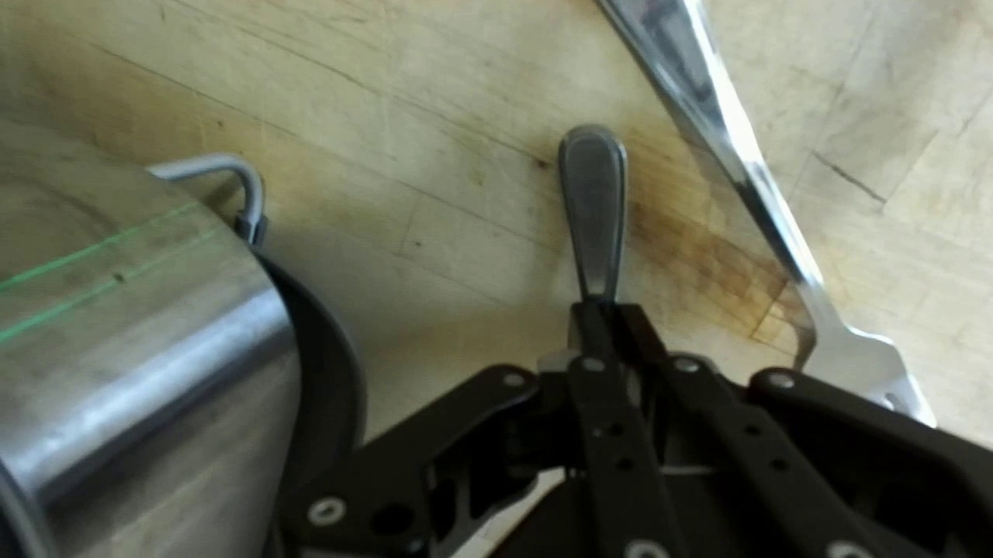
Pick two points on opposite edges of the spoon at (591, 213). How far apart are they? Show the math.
True size ≈ 1.7 cm
Edges: (566, 213), (626, 213)
Apparent size = 626 − 566 = 60 px
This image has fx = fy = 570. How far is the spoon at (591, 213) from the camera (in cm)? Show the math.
Depth = focal length × true size ÷ apparent size = 570 × 1.7 ÷ 60 = 16.1 cm
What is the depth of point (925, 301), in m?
0.156
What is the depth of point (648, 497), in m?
0.079
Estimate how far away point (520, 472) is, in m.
0.122
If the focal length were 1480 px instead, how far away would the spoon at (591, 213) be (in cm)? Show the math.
Depth = focal length × true size ÷ apparent size = 1480 × 1.7 ÷ 60 = 41.9 cm
